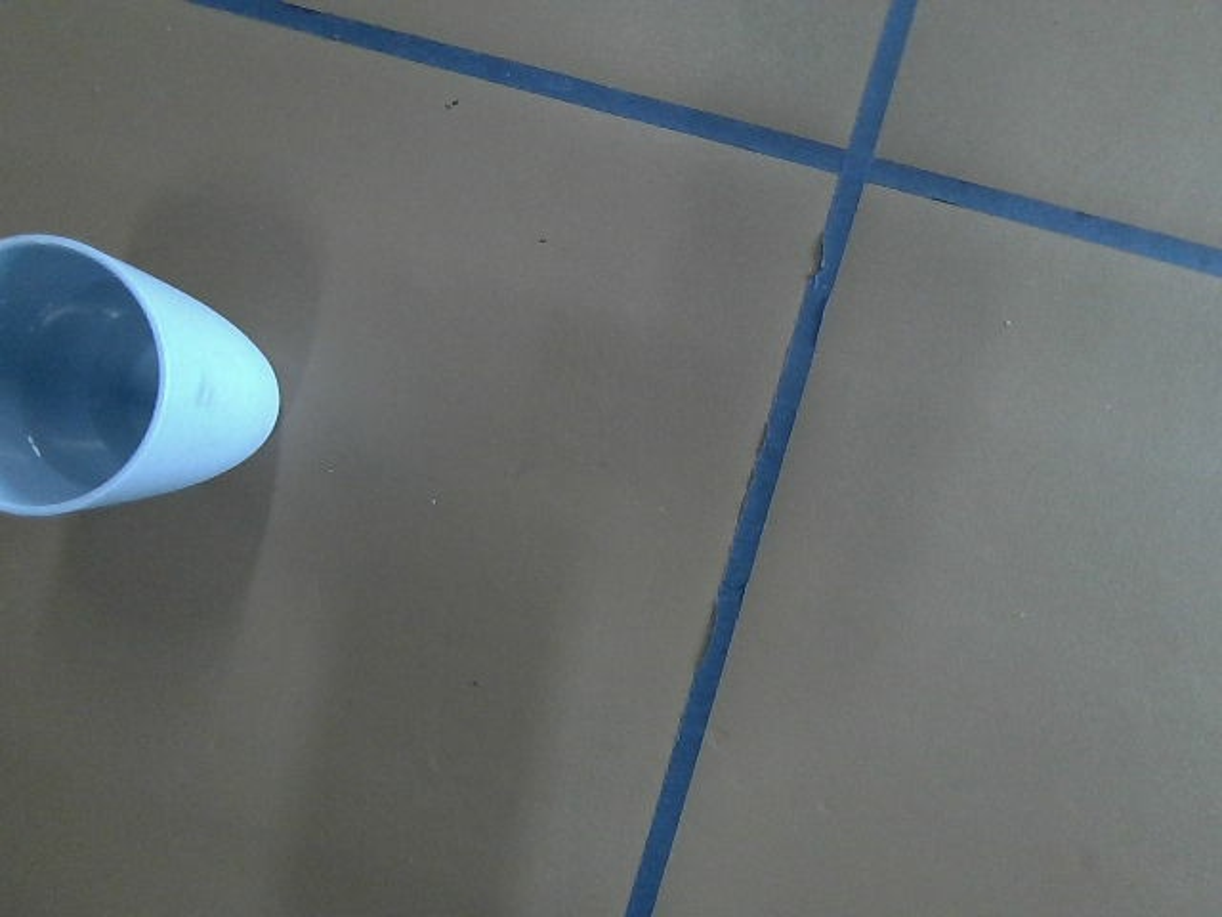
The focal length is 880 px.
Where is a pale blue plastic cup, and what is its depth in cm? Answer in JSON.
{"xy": [138, 396], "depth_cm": 33.4}
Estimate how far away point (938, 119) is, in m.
0.339
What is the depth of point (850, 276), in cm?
34.1
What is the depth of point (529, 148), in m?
0.346
